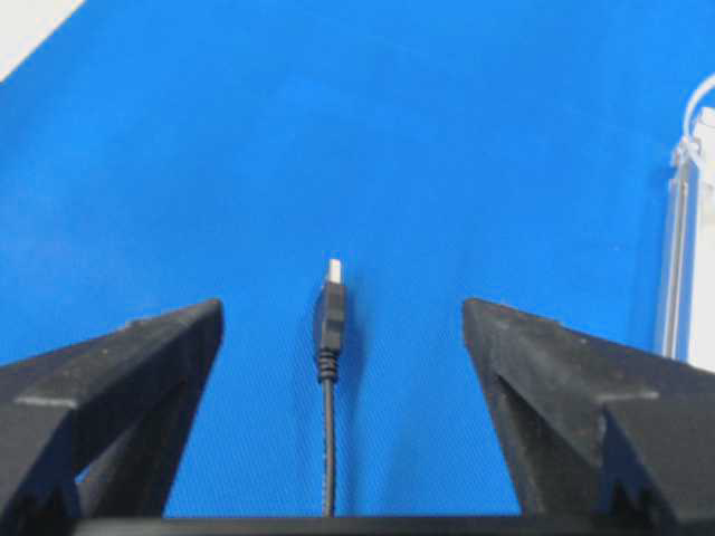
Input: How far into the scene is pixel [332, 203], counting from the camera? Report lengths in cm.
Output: ~29.4 centimeters.
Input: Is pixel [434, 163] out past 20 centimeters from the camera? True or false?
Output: True.
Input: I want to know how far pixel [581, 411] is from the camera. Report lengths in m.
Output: ~0.103 meters.
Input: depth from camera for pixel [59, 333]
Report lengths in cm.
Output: ~24.7 centimeters.
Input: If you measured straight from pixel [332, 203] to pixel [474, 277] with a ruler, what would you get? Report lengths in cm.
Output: ~6.4 centimeters.
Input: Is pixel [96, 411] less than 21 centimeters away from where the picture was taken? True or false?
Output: True.
